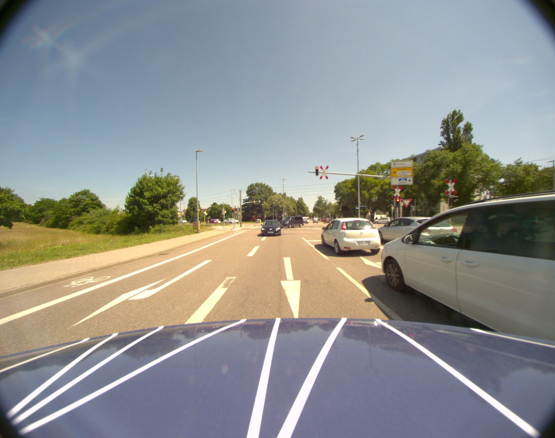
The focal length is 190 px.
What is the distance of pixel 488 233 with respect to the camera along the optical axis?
2.14 meters

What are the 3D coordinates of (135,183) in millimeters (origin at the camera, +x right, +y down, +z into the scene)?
(-24904, -6598, 34018)

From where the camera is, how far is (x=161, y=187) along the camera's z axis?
109 feet

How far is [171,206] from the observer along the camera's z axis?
32.2m

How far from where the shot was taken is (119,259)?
8.58 metres

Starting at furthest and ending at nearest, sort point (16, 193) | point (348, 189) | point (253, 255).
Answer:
point (348, 189) → point (16, 193) → point (253, 255)

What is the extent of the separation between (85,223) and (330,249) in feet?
215

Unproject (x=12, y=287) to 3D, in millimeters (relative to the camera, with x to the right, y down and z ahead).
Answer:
(-6850, 1720, 5018)

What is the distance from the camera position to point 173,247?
39.2 feet

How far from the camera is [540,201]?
36554 millimetres

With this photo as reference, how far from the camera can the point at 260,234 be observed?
65.9 feet

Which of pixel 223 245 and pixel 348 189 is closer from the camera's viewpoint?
pixel 223 245

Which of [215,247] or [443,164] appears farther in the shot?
[443,164]

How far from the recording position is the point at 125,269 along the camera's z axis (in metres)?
7.29

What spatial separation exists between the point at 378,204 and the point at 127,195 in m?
53.9

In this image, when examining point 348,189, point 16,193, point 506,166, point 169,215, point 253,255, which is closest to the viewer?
point 253,255

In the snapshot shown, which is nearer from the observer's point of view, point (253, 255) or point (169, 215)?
point (253, 255)

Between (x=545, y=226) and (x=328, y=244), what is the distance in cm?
740

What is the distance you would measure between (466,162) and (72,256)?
189 ft

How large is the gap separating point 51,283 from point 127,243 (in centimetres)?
786

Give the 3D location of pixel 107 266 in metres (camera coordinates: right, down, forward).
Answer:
(-6.42, 1.71, 7.33)

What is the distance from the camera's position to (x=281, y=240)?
14.6 meters

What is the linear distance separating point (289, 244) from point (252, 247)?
2409 mm
